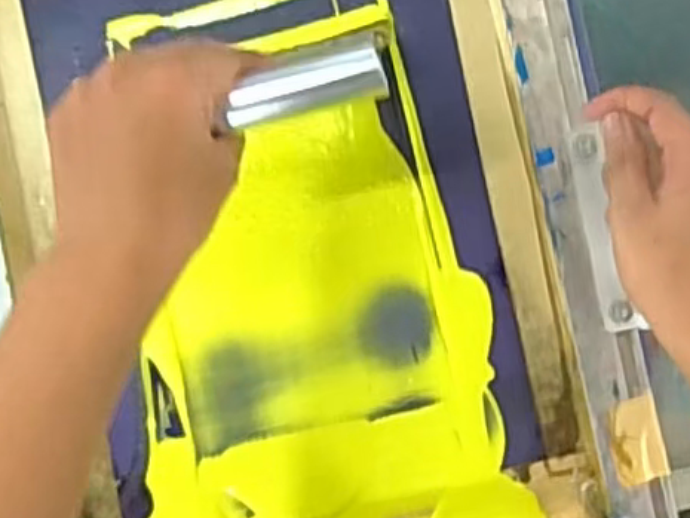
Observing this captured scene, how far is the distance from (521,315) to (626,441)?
0.311ft

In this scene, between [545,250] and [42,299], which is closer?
[42,299]

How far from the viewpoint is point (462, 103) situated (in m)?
0.53

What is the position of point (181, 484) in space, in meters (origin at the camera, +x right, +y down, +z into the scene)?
(-0.092, 0.132, 0.549)

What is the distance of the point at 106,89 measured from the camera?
0.40m

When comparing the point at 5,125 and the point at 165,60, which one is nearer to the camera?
the point at 165,60

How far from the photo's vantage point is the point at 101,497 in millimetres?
554

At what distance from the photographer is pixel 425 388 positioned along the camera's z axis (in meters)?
0.54

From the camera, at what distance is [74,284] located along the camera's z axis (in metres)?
0.37

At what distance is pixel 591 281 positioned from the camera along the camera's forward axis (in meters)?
0.50

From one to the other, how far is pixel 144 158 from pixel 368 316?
193 millimetres

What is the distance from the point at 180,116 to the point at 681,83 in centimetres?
31.0

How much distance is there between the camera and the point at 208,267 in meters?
0.54

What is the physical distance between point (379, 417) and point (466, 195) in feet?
0.47

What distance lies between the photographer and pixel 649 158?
45.4cm

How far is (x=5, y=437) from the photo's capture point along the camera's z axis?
0.34 meters

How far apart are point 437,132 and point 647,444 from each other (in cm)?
22.0

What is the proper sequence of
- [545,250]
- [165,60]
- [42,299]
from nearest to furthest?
[42,299], [165,60], [545,250]

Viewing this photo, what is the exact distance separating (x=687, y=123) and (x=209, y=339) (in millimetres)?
297

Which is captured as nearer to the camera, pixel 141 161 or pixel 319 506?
pixel 141 161

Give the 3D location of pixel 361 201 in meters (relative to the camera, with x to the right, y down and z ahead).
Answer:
(0.012, -0.035, 0.537)

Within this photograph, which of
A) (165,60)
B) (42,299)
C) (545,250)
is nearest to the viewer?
(42,299)

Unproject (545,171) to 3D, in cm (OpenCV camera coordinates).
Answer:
(11.6, -5.0, 50.5)
